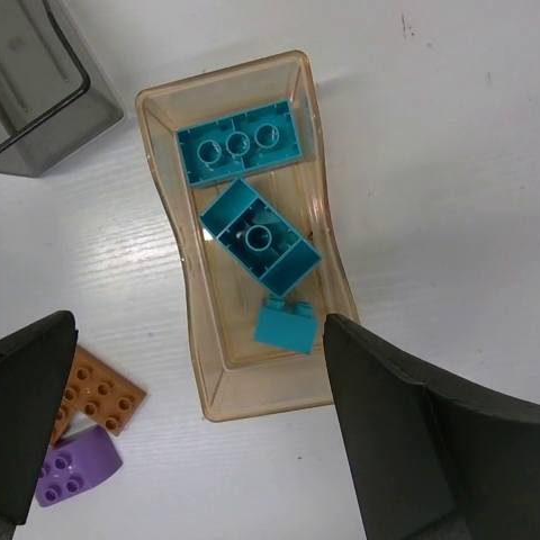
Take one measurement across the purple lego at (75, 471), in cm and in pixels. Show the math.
Real size ≈ 3.3 cm
Opposite edges: (60, 442), (85, 490)
Apparent size = sqrt((85 - 60)^2 + (490 - 442)^2) = 54 px
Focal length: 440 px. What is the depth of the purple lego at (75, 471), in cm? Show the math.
Depth = focal length * real size / apparent size = 440 * 3.3 / 54 = 26.9 cm
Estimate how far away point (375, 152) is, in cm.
25.1
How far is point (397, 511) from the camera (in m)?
0.09
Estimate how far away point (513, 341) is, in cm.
25.1
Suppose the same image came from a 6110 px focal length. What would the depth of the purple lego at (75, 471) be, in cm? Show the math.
Depth = focal length * real size / apparent size = 6110 * 3.3 / 54 = 373.4 cm
